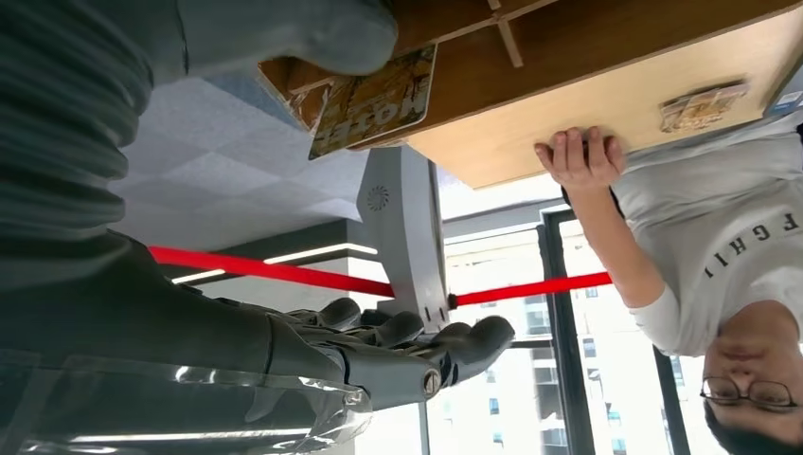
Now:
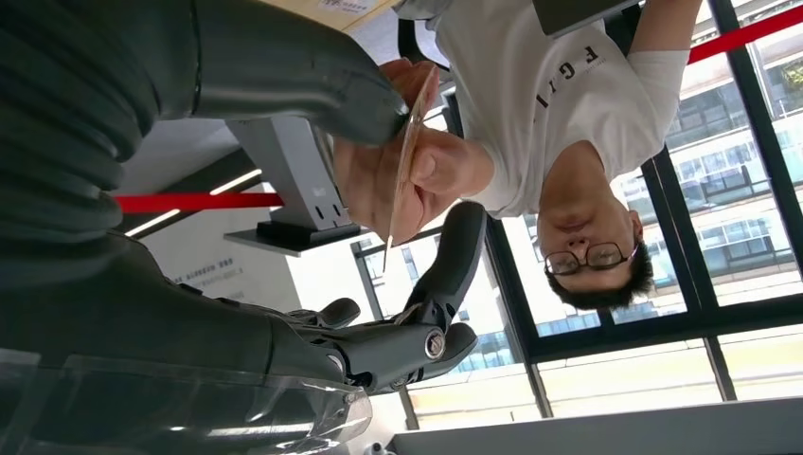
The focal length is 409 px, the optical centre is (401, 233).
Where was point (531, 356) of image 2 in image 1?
out of view
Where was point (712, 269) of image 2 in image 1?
out of view
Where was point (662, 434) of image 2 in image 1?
out of view
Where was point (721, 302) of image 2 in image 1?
out of view
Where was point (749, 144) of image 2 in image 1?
out of view
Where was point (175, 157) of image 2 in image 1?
[280, 215]
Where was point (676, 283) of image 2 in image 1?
out of view
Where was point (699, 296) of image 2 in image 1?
out of view
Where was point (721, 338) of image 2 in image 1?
out of view
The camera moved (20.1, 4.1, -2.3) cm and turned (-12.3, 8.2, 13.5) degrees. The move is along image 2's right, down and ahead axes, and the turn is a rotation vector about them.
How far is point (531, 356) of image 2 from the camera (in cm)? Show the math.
In image 1: out of view, so can't triangulate
Estimated depth ≈ 390.9 cm
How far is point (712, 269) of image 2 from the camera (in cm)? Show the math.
In image 1: out of view, so can't triangulate
Estimated depth ≈ 334.0 cm
